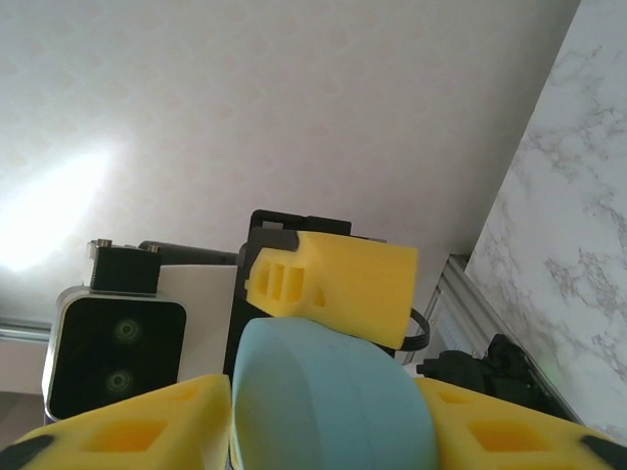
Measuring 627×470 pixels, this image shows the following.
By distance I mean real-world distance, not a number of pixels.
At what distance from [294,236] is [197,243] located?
24.43 inches

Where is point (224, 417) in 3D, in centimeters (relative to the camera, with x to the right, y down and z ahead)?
(-1.9, 3.8, 8.4)

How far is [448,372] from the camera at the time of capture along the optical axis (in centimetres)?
46.6

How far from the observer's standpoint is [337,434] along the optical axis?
0.06 meters

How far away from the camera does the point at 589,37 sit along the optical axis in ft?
1.67

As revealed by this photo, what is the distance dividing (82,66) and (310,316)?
62.1 cm

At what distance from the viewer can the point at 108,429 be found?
0.07 m

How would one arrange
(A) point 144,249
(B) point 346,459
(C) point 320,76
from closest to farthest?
(B) point 346,459 < (A) point 144,249 < (C) point 320,76

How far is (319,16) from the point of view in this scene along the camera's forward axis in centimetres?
56.9

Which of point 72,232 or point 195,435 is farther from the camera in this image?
point 72,232

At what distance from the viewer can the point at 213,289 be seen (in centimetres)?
16.8

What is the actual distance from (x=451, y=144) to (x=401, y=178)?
0.10m

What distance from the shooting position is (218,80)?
0.59 meters

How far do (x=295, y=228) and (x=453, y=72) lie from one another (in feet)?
1.85

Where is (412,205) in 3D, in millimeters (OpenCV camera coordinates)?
(175, -51, 712)

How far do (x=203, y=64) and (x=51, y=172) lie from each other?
29.0cm

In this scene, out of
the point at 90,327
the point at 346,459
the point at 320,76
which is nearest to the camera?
the point at 346,459

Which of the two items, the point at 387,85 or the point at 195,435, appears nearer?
the point at 195,435

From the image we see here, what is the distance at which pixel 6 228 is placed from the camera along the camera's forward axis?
0.65m

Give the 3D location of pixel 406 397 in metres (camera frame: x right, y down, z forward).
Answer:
(0.016, 0.029, 0.071)

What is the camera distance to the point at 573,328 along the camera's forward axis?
1.506 ft

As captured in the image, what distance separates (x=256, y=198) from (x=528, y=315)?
0.44 metres

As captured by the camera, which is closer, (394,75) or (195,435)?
(195,435)
